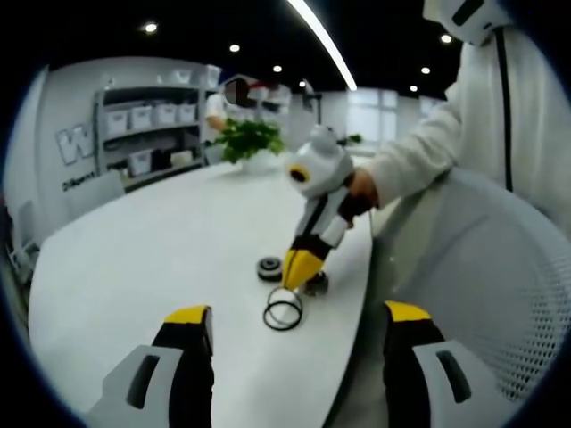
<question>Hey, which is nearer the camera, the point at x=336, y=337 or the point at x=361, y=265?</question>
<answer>The point at x=336, y=337.</answer>
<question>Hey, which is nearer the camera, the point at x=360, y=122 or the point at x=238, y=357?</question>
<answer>The point at x=238, y=357.</answer>
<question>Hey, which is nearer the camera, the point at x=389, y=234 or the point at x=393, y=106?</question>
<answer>The point at x=389, y=234.</answer>
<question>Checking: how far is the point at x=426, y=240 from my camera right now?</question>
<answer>Around 8.7 inches.</answer>
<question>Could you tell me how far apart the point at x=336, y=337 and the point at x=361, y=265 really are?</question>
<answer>Around 5.6 inches.</answer>
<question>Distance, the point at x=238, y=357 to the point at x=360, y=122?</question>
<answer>Around 197.9 inches.</answer>
